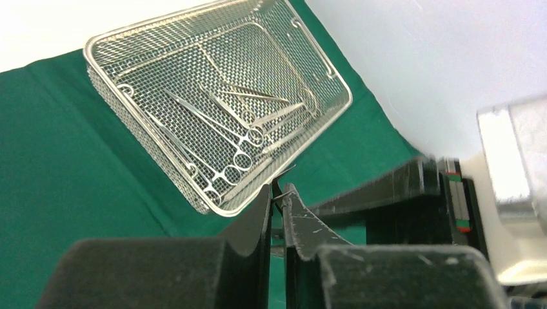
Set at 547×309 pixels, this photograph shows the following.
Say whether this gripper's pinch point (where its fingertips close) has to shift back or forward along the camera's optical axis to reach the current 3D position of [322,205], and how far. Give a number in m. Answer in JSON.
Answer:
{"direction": "forward", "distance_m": 0.047}

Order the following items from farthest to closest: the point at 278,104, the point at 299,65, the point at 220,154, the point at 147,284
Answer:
the point at 299,65 > the point at 278,104 > the point at 220,154 > the point at 147,284

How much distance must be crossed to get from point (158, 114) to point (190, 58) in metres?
0.111

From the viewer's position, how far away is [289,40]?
0.527m

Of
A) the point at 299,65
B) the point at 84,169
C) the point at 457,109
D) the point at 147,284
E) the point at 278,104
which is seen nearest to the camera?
the point at 147,284

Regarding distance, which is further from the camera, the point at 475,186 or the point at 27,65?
the point at 27,65

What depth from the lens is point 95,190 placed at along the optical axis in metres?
0.310

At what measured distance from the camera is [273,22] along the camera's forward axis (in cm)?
52.5

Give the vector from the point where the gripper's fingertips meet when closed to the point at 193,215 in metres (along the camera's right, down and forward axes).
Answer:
(-0.110, 0.060, 0.212)

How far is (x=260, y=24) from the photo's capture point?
1.745ft

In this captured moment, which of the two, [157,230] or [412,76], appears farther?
[412,76]

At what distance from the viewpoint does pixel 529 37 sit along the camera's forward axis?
0.505 metres

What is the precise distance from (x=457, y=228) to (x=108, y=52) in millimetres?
385

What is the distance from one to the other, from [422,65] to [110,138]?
63.7 cm

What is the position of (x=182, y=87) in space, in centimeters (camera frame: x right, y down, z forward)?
(-13.9, -9.7, 40.3)

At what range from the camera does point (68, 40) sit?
342 mm

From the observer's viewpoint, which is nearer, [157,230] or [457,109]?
[157,230]

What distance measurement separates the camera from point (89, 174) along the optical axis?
312 mm

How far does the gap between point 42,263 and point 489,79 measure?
78.4 cm

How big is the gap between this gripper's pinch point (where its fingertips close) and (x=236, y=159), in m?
0.273

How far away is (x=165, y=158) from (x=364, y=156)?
0.418 meters

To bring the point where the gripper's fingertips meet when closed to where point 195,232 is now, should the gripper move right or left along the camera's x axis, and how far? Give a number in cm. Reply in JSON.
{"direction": "left", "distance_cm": 10.6}

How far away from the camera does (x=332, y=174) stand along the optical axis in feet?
1.715

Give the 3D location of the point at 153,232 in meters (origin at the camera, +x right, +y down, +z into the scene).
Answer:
(-0.149, 0.093, 0.330)

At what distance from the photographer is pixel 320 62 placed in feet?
1.683

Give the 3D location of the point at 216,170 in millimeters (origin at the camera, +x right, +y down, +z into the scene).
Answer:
(-87, 23, 392)

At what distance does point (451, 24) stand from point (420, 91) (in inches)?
6.06
